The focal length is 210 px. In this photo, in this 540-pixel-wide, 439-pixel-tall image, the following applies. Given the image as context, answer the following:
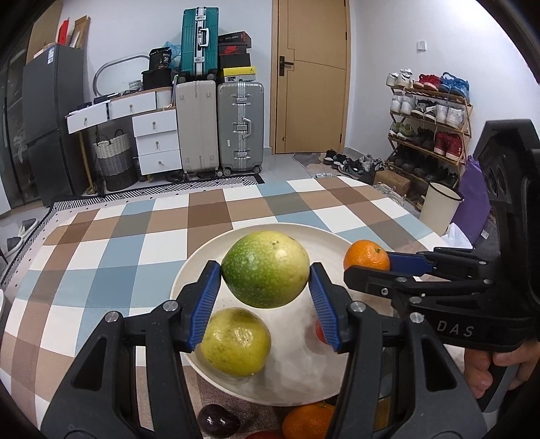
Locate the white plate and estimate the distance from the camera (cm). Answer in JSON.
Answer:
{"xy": [320, 240], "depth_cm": 24.1}

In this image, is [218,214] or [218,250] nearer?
[218,250]

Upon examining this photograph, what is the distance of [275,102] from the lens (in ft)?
6.253

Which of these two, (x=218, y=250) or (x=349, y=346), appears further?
(x=218, y=250)

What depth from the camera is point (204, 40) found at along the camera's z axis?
43.62 inches

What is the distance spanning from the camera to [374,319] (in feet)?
0.218

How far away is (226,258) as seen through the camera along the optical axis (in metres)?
0.120

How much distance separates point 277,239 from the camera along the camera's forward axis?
116 mm

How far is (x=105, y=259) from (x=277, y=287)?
0.256m

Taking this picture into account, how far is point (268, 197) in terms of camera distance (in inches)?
14.78

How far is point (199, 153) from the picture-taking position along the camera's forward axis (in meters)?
1.534

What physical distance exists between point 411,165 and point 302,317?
163.8 cm

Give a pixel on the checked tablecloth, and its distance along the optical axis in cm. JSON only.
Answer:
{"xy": [101, 257], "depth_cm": 22.2}

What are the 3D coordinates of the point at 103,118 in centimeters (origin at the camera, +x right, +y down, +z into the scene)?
(-123.2, -71.7, 110.5)

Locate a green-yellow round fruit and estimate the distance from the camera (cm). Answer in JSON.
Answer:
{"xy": [265, 268], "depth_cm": 10.5}

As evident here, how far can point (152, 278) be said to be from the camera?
0.206 m

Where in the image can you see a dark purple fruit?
(217,422)

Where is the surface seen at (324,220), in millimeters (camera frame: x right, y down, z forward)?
(94, 13, 315)

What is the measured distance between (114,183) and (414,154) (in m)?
2.548

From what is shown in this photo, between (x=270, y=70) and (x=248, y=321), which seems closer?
(x=248, y=321)

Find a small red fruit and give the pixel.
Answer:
(319, 331)

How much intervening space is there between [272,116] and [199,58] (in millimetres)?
989
